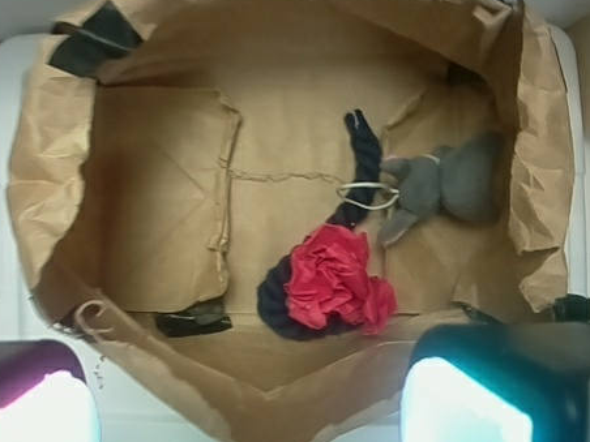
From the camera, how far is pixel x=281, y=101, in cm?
Estimated at 29.0 cm.

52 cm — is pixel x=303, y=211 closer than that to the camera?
Yes

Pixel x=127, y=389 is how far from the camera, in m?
Around 0.275 m.

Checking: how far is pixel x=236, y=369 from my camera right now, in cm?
Pixel x=236, y=369 sits about 23.4 cm away.

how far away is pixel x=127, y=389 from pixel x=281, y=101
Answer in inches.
The distance is about 8.7 in.

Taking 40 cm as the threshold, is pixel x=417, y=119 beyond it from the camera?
No

